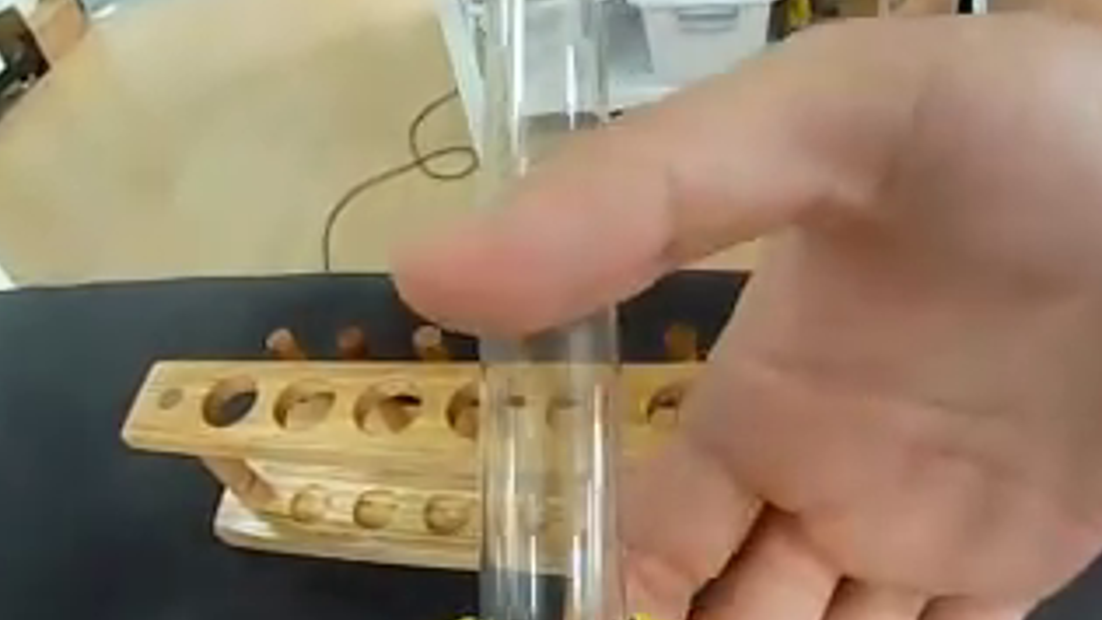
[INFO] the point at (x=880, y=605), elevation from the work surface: 11 cm.
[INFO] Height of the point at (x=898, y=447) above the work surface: 15 cm.
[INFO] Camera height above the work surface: 26 cm.
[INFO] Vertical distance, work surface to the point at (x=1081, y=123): 21 cm.
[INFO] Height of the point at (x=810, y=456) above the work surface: 14 cm.
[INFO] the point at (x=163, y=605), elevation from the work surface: 0 cm.
